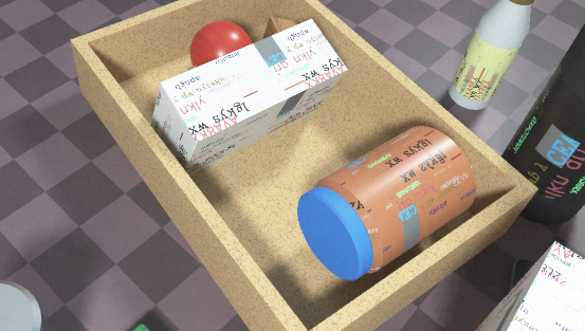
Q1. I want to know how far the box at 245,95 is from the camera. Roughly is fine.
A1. 54 cm

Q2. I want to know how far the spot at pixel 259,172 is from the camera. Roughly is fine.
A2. 61 cm

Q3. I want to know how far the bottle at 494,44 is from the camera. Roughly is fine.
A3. 63 cm

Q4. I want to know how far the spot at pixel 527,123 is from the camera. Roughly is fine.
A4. 57 cm

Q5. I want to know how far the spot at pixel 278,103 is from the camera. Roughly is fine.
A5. 55 cm

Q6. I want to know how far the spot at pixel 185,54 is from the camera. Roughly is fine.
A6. 69 cm

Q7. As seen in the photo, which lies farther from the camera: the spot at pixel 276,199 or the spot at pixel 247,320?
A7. the spot at pixel 276,199

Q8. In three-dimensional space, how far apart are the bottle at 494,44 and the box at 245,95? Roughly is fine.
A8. 27 cm

